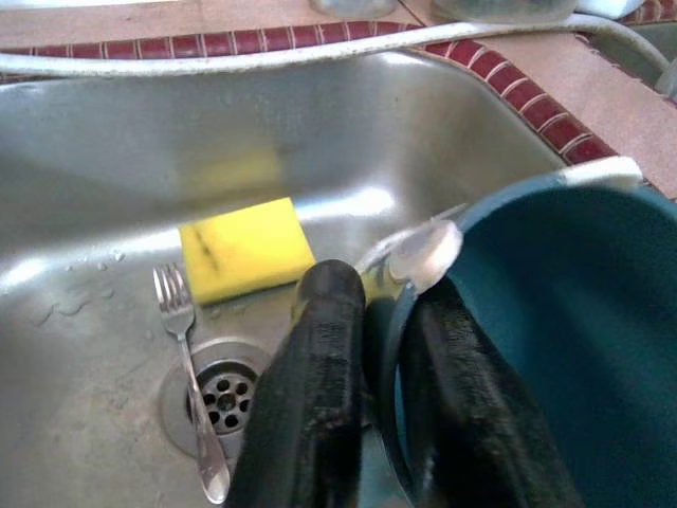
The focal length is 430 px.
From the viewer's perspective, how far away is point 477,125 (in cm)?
26.9

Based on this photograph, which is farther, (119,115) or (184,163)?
(184,163)

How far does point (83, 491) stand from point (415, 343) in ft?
0.87

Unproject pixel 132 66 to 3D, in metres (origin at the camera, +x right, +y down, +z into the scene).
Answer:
(-0.121, -0.107, 0.246)

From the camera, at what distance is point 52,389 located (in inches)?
11.04

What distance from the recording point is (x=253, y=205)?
0.35 m

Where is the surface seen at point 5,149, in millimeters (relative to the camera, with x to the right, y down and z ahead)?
(-208, -63, 263)

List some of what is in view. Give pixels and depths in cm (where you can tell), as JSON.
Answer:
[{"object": "cup", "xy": [550, 340]}, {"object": "fork", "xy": [191, 370], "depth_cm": 29.0}, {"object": "yellow sponge", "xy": [244, 246], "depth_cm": 32.5}]

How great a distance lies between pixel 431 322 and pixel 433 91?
0.825 feet

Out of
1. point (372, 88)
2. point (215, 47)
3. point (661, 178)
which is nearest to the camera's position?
point (661, 178)

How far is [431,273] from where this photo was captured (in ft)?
0.23

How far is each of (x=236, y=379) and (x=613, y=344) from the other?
0.780ft

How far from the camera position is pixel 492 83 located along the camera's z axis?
0.839 ft

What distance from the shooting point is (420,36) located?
0.891 ft

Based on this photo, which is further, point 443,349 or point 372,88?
point 372,88

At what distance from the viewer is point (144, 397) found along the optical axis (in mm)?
280

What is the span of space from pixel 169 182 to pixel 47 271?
0.11 m

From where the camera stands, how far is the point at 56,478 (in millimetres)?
246
